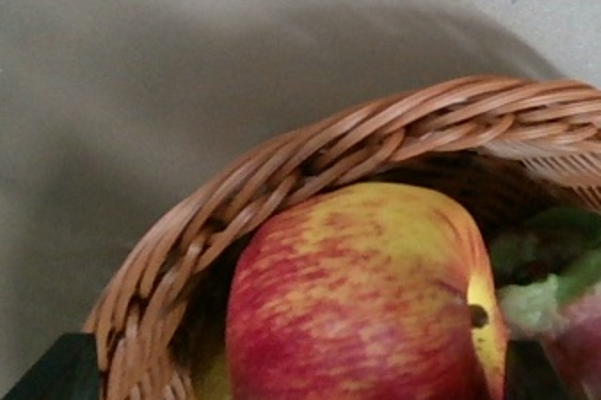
- How far is the apple at <365, 329> from my fingertips? Tell me briefly.
- I estimate 31 mm.
